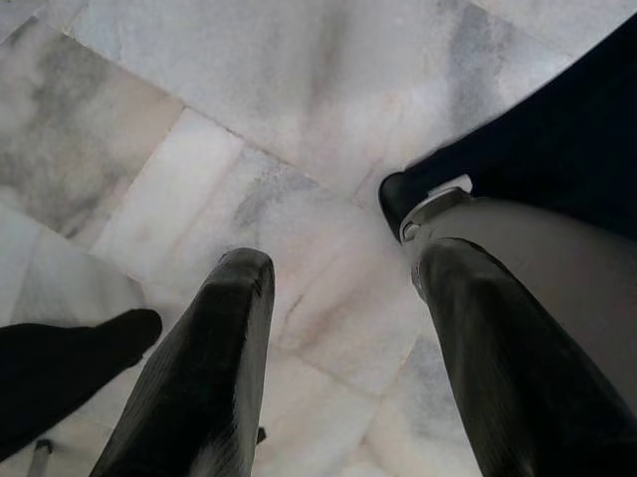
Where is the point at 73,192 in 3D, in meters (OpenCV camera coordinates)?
(-0.425, -0.079, 0.686)

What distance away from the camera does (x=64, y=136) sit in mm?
674

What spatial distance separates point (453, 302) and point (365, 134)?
551 mm

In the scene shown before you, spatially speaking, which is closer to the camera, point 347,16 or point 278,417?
point 347,16

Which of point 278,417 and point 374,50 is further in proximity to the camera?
point 278,417

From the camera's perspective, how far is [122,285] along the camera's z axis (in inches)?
27.49

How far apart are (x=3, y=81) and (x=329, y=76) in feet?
1.811

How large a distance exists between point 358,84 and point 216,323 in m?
0.590

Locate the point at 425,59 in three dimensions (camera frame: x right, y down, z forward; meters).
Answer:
(0.149, -0.261, 0.586)

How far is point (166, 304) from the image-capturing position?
0.692m

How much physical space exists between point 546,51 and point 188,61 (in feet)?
1.738

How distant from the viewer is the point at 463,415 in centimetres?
8.2

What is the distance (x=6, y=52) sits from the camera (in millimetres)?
668

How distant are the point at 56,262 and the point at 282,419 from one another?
48.3cm

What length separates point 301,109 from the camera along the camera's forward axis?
0.614 meters

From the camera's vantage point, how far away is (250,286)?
7.7 centimetres

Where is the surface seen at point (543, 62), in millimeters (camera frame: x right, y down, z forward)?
(315, -253, 574)

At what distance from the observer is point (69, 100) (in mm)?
664

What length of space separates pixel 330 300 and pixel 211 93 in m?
0.375

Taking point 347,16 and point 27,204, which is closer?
point 347,16

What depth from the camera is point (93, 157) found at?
0.671m
